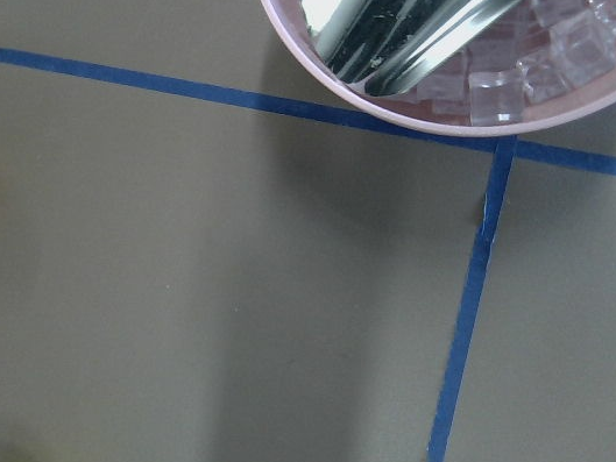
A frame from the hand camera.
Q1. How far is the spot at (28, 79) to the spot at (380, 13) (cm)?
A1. 24.3 centimeters

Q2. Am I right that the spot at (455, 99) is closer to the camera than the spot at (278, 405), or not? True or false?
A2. true

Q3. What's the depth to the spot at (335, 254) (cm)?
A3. 32.5 centimeters

